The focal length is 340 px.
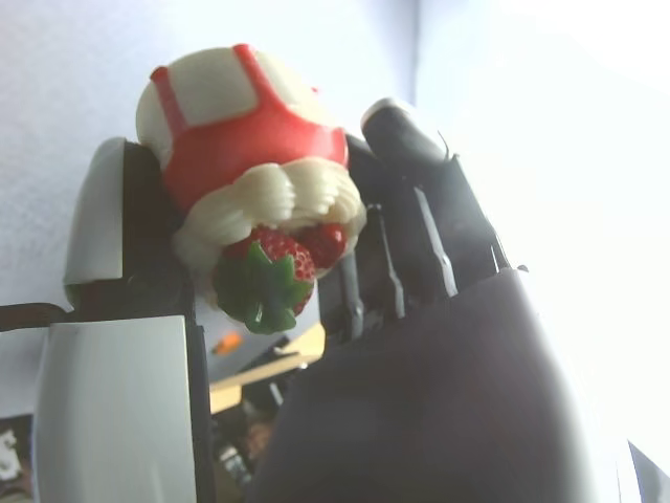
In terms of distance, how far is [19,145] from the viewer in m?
0.184

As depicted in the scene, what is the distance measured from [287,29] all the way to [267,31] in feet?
0.052

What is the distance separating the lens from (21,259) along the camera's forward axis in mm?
242

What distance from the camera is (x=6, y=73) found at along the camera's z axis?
156mm

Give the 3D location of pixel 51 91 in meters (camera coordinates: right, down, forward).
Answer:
(-0.160, -0.092, 0.175)

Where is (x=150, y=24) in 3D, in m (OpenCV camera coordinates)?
(-0.110, -0.129, 0.179)

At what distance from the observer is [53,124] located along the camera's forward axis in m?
0.188

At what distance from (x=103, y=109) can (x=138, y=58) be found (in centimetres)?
3.7

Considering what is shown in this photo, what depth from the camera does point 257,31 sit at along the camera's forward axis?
8.73 inches

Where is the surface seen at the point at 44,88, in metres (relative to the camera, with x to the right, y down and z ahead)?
(-0.161, -0.092, 0.171)

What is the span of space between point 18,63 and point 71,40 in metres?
0.026

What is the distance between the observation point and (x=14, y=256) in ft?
0.775

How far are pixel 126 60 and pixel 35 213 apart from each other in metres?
0.121

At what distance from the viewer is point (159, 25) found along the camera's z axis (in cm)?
18.3

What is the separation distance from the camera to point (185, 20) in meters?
0.189

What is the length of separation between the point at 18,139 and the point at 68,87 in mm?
41

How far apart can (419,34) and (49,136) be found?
0.301m

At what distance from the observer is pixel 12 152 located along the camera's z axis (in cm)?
18.5
